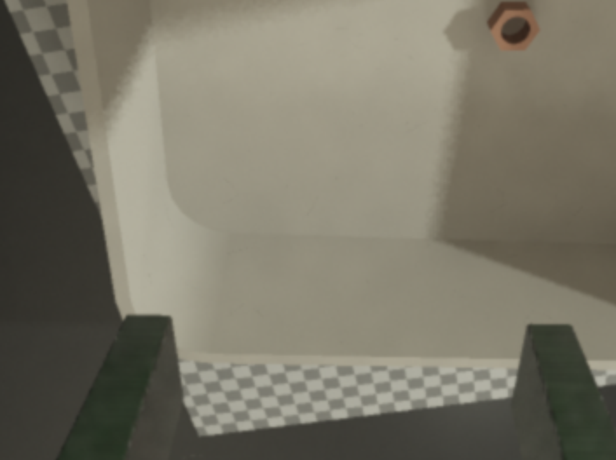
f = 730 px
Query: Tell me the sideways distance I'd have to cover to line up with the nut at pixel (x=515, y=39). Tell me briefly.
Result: 59 mm right.
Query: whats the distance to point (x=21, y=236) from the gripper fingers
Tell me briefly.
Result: Approximately 268 mm.
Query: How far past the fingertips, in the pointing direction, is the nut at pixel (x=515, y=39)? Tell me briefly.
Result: 182 mm forward.
